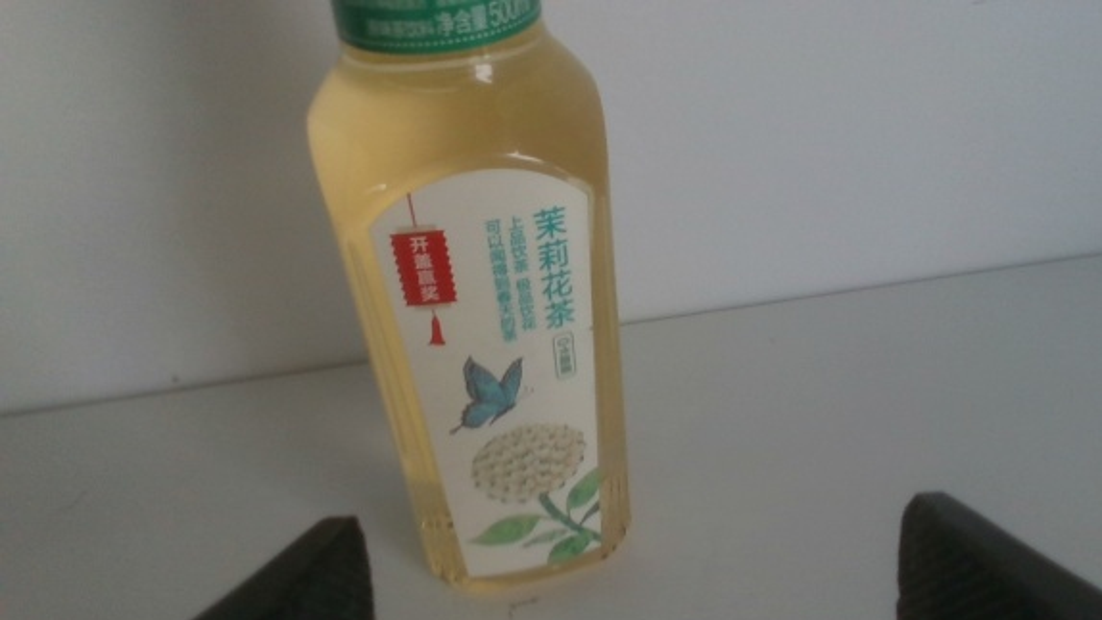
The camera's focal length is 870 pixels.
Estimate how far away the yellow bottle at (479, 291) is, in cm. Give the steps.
Actual size ~ 6.3 cm
Edges: (356, 300), (614, 282)
Size in pixels = sqrt((614 - 356)**2 + (300 - 282)**2) = 259 px
Depth = focal length * actual size / size in pixels = 870 * 6.3 / 259 = 21.2 cm
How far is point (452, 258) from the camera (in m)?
0.195
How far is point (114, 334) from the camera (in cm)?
32.0
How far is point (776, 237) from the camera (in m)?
0.343
